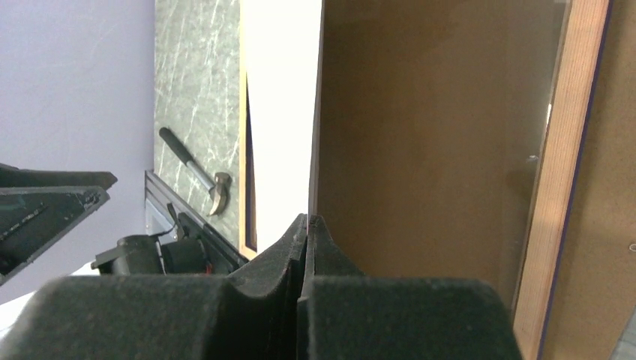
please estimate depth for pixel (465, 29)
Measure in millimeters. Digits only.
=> 223
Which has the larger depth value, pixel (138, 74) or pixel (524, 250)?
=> pixel (138, 74)
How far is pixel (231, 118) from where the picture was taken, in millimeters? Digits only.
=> 456
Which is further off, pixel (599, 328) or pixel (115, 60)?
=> pixel (115, 60)
